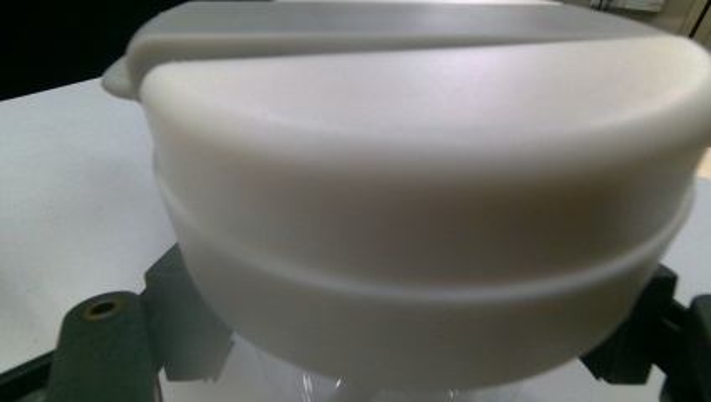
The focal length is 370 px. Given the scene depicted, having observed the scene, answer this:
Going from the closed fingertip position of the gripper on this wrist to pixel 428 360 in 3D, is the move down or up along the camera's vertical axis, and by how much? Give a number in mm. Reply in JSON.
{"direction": "down", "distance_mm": 18}

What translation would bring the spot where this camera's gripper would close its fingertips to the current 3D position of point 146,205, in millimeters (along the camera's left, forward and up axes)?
(128, 96, 4)

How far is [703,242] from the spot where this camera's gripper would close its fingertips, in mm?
189

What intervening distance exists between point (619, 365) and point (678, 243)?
158 millimetres

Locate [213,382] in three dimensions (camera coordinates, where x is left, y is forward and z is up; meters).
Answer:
(0.050, 0.128, -0.065)

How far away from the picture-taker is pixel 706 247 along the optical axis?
0.185 m

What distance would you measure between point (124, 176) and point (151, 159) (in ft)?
0.073

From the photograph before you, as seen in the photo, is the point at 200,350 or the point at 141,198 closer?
the point at 200,350

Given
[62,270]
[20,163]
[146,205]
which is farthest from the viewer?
[20,163]

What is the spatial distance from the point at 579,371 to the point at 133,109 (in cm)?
35.5

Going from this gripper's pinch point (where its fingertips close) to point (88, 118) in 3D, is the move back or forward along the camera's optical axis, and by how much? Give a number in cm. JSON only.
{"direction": "forward", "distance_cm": 18.6}

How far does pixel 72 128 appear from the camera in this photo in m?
0.284

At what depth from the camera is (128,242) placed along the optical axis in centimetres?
18.4

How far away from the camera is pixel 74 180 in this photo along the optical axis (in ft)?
0.746

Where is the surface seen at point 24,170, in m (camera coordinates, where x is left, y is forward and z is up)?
(0.215, 0.236, 0.020)

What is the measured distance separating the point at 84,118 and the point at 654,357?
1.234 ft

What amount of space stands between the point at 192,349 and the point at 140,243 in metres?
0.134

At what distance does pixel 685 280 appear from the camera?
168mm

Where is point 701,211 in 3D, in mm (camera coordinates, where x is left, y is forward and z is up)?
(-199, 208, -7)

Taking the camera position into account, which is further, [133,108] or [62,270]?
[133,108]

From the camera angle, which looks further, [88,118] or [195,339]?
[88,118]

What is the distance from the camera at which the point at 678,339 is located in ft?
0.225

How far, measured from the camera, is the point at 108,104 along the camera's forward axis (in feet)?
1.049

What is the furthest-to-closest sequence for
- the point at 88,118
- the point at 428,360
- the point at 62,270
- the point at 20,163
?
the point at 88,118
the point at 20,163
the point at 62,270
the point at 428,360

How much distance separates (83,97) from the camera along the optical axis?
333mm

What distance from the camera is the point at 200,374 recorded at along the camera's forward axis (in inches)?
3.01
